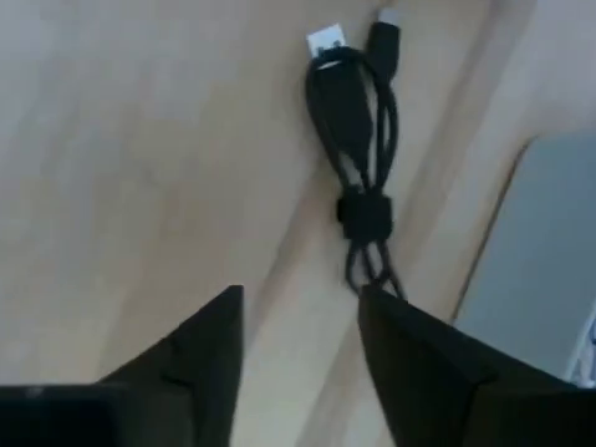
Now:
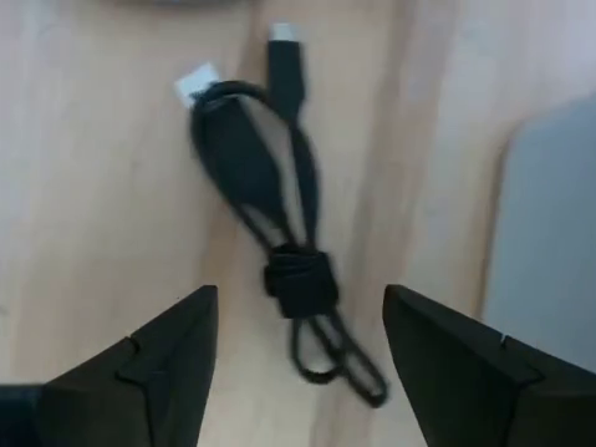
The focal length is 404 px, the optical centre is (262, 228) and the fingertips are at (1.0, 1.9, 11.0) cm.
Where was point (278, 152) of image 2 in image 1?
[369, 112]
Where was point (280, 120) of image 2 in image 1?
[374, 88]
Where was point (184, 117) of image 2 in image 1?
[310, 64]
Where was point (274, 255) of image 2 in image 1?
[348, 191]
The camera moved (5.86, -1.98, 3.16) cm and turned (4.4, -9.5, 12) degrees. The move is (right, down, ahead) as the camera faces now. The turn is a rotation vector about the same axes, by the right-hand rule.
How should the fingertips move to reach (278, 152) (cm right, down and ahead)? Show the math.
In image 1: (369, 112)
Lens distortion: small
Without the rotation = (369, 112) rotated by (-4.4, 9.5, -12) degrees = (416, 112)
Disparity in x = 416 − 278 = 138 px
Pixels from centre = 416 − 262 = 154 px
Depth = (focal length × move right − pixels from centre × move ahead) / disparity = (404 × 5.86 − 154 × 3.16) / 138 = (2367.44 − 486.64) / 138 = 1880.8 / 138 = 13.6 cm
Right of the camera = (x − centre x) × depth / focal length = (278 − 262) × 13.6 / 404 = 0.5 cm
Down from the camera = (y − centre y) × depth / focal length = (152 − 228) × 13.6 / 404 = -2.6 cm
Offset = (right, down, depth) − fingertips = (0.5, -2.6, 13.6) − (1.0, 1.9, 11.0) = (-0.5, -4.5, 2.6) cm
Would the fingertips close on that exact spot? no
